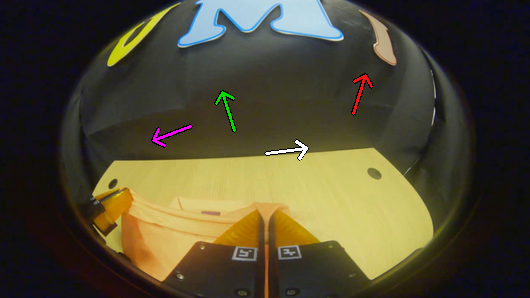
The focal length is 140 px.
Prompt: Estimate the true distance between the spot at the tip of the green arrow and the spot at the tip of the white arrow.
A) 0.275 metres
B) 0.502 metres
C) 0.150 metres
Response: A

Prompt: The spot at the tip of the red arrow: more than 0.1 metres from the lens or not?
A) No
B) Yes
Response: B

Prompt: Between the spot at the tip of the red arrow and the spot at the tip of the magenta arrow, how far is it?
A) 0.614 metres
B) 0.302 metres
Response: A

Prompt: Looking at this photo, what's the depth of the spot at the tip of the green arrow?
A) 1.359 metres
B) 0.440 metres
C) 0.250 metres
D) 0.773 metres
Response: C

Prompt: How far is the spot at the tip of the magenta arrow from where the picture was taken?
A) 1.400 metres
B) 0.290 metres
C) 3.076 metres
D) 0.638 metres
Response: B

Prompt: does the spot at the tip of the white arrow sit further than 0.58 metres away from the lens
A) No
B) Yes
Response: A

